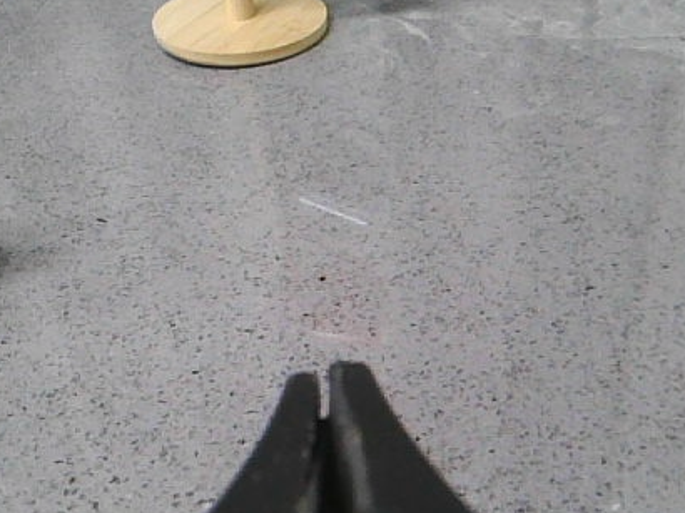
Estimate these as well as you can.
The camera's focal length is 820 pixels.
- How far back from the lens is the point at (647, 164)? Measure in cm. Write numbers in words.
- Forty-three centimetres.
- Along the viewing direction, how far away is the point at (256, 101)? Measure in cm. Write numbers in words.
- Fifty-one centimetres.
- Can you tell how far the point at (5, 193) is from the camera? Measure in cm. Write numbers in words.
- Forty-four centimetres.
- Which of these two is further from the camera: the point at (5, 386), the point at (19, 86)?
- The point at (19, 86).
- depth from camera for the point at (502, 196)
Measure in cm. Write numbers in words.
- Forty-one centimetres.
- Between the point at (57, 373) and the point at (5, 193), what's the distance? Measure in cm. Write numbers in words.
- Fifteen centimetres.
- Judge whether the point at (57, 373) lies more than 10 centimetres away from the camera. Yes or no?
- Yes.
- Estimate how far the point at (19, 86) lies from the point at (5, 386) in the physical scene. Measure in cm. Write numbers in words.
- Twenty-nine centimetres.
